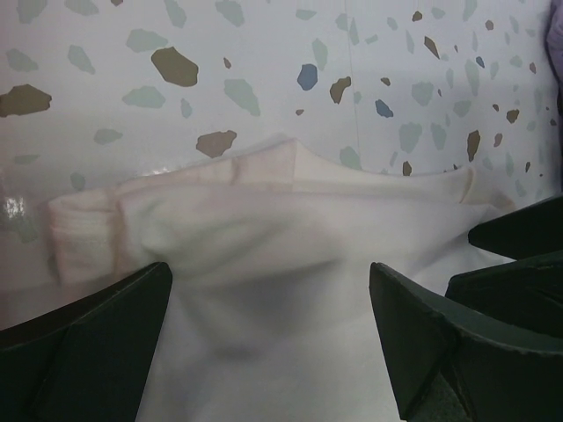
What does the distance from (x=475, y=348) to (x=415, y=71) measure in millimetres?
206

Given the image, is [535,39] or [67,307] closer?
[67,307]

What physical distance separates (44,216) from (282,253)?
0.328 ft

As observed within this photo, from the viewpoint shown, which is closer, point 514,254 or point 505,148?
point 514,254

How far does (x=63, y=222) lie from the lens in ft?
0.441

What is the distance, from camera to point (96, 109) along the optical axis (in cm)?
14.2

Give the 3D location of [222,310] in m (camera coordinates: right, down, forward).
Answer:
(-0.030, 0.044, 0.156)

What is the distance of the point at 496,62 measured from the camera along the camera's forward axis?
0.878ft

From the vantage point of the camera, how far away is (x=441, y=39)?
0.238 metres

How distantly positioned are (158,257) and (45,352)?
0.232 feet

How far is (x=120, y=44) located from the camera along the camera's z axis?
0.145 m

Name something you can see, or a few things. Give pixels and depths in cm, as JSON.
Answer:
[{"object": "white cloth", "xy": [290, 220], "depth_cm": 16.3}]

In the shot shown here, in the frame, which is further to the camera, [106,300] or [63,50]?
[63,50]

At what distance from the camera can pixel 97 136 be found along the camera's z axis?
0.467 ft

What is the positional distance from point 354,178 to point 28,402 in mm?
175

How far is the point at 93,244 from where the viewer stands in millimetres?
136

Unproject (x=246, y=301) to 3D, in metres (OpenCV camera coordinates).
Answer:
(-0.019, 0.041, 0.160)

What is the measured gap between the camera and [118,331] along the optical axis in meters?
0.101
